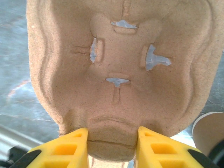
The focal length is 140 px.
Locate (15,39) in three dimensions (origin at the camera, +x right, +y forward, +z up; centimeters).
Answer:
(-19.1, 26.4, 8.5)

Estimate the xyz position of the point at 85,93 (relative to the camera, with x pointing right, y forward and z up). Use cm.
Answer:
(-2.1, 10.0, -0.8)

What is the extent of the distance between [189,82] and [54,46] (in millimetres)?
79

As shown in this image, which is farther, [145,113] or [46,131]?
[46,131]

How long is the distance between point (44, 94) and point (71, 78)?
0.070ft

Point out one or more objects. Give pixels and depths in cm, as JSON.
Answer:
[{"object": "pulp cup carrier", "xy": [119, 70], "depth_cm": 11.7}]

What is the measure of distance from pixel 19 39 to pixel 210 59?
0.31 metres

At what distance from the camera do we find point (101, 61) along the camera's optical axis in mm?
116

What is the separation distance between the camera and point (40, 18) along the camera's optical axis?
0.07m

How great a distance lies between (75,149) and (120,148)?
3.2 centimetres

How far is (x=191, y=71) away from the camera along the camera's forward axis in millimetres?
76

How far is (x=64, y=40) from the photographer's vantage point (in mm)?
80

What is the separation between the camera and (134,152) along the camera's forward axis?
0.09 meters

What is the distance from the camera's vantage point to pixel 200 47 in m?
0.07

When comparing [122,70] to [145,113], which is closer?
[145,113]

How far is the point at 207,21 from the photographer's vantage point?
6.8cm

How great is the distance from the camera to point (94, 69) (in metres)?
0.12
